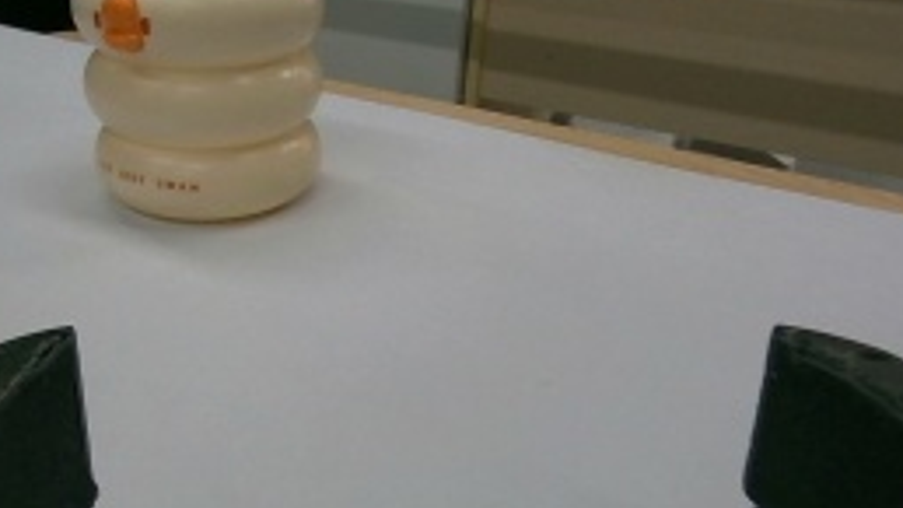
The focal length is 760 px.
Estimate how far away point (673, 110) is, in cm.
137.0
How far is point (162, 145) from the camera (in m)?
0.30
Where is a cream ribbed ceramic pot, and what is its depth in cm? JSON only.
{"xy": [197, 15], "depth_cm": 27.9}
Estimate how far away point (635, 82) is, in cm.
138.0
